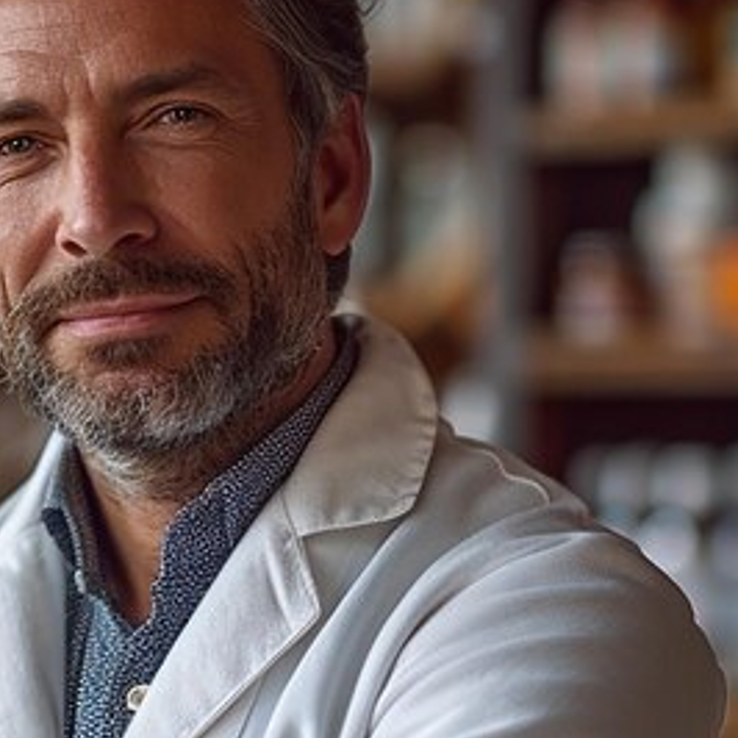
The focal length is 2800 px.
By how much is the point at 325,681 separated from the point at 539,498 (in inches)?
7.0

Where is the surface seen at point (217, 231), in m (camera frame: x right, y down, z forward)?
(-0.09, -0.08, 1.67)

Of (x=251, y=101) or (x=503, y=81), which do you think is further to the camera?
(x=503, y=81)

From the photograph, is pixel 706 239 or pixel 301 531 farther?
pixel 706 239

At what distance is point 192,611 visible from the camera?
5.56ft

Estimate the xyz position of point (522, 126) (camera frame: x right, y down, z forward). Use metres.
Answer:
(0.19, -0.31, 3.57)

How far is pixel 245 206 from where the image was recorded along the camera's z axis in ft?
5.51

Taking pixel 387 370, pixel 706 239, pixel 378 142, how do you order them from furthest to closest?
pixel 378 142
pixel 706 239
pixel 387 370

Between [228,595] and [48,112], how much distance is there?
31cm

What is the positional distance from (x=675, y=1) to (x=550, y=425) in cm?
55

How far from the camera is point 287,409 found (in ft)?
5.75

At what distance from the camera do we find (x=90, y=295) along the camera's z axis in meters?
1.65

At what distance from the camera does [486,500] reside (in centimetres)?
168

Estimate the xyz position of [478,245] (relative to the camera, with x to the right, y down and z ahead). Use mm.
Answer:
(160, -180, 4132)

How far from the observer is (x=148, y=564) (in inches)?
69.6

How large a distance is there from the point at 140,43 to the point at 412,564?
0.35 metres

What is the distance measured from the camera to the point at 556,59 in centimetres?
360

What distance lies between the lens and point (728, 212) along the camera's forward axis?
346 cm

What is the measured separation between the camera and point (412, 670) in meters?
1.56

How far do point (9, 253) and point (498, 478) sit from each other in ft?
1.07

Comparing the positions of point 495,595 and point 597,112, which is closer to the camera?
point 495,595

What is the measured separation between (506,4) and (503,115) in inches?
5.6

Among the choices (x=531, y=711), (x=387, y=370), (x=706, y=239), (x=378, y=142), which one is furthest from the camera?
(x=378, y=142)
